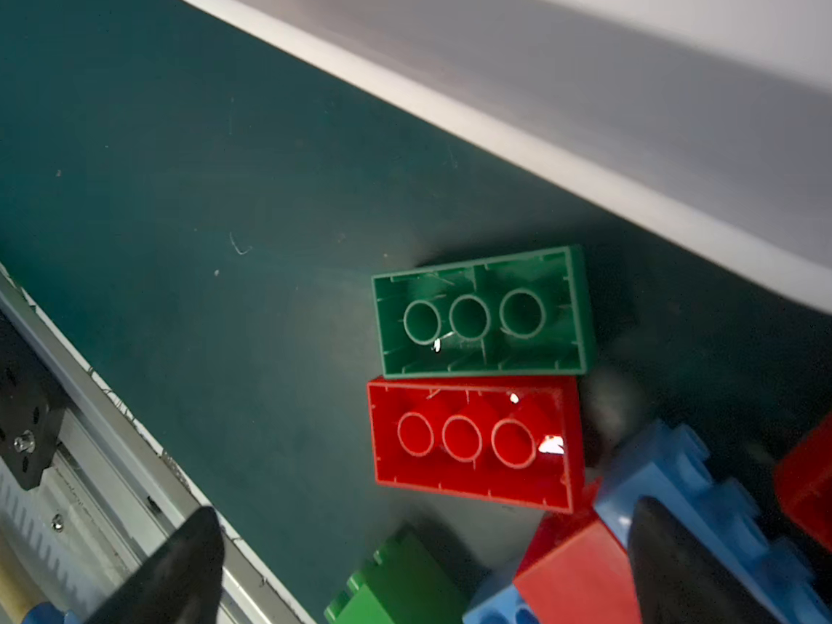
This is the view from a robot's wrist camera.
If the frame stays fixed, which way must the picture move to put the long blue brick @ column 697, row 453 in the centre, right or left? left
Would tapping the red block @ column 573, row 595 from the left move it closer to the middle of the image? no
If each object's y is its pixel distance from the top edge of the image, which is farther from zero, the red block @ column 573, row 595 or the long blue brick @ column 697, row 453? the red block
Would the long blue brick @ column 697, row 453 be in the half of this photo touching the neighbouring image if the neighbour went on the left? no
